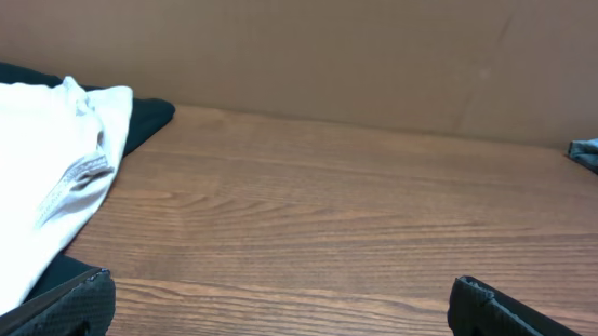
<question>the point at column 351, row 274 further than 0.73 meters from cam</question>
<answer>No.</answer>
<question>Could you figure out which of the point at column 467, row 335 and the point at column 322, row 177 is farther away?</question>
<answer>The point at column 322, row 177.</answer>
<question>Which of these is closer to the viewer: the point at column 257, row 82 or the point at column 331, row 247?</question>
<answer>The point at column 331, row 247.</answer>
